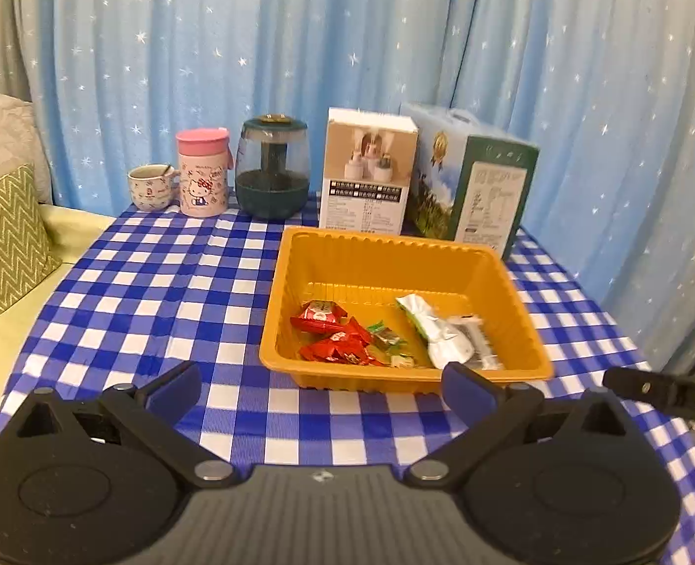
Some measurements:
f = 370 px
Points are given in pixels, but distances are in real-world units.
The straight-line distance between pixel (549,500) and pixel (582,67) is 90.7 centimeters.
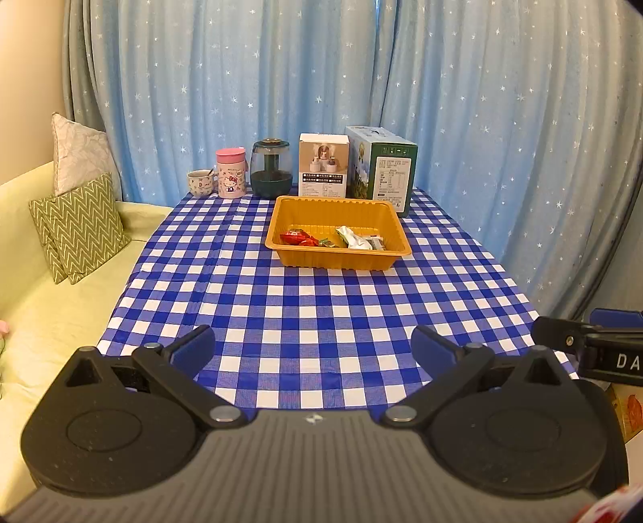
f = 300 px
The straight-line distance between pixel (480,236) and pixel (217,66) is 124.5 centimeters.
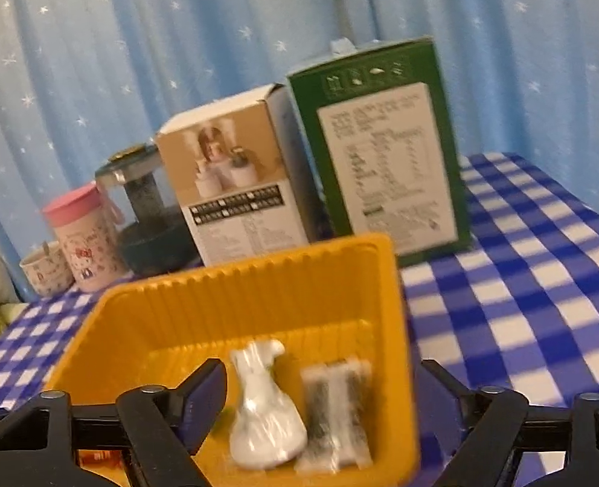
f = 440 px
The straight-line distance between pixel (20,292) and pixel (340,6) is 126.8 centimeters.
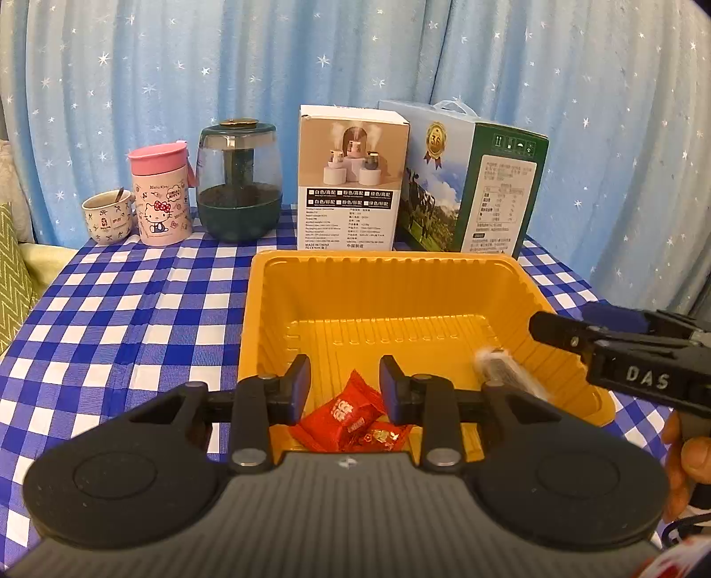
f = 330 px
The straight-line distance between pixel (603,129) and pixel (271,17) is 79.6 centimeters.
